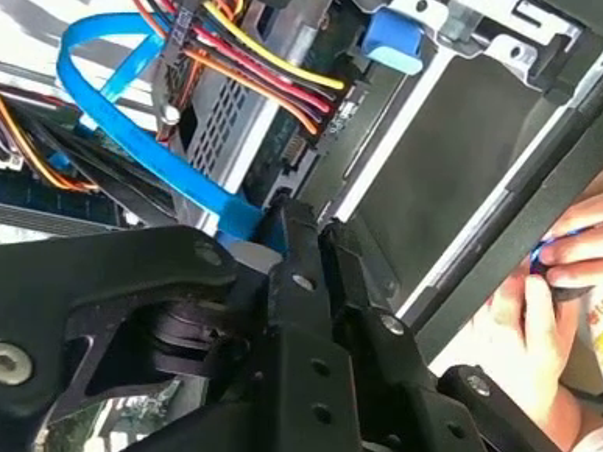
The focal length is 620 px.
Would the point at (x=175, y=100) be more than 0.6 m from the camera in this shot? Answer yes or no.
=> no
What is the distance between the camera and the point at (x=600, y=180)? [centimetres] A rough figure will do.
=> about 45 cm
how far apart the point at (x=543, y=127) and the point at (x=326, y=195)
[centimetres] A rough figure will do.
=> about 7 cm
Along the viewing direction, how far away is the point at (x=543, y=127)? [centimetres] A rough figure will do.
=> about 20 cm
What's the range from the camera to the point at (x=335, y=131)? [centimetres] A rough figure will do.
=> about 18 cm
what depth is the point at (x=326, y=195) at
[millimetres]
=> about 207 mm
